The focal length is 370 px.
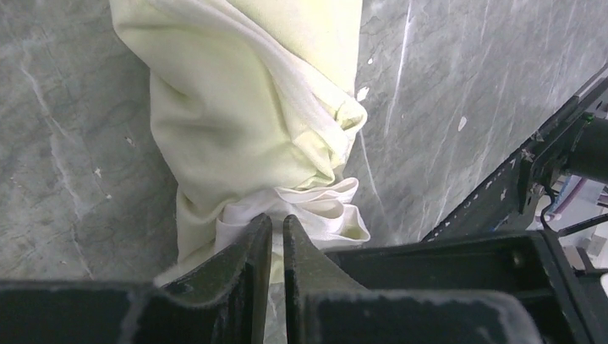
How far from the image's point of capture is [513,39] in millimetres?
256

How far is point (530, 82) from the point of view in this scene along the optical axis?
299mm

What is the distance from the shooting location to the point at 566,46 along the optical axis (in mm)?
323

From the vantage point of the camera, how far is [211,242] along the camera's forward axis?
0.463 feet

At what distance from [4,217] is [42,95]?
3.7 cm

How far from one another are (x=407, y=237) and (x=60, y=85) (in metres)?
0.220

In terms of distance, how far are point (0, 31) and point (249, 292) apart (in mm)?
88

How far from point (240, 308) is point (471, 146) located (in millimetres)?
245

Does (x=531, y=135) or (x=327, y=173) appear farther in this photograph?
(x=531, y=135)

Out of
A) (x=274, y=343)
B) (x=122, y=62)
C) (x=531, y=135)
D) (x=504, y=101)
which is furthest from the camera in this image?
(x=531, y=135)

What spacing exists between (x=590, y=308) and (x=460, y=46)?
15.0 centimetres

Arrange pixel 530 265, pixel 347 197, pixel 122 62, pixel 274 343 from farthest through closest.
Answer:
pixel 274 343 > pixel 347 197 > pixel 530 265 > pixel 122 62

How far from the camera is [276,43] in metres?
0.119

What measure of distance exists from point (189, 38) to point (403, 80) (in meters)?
0.123

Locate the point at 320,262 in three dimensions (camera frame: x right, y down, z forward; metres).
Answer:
(0.004, 0.023, 0.093)

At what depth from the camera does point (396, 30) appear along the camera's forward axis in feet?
0.580

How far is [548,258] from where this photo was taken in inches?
5.13

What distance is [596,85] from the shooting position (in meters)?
0.419

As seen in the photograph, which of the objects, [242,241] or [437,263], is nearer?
[242,241]

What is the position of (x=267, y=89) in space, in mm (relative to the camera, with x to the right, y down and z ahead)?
(-13, -28, 126)

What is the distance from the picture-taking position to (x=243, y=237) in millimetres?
112

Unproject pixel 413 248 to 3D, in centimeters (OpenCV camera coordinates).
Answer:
(4.3, 3.0, 14.5)

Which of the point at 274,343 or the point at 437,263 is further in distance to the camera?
the point at 274,343
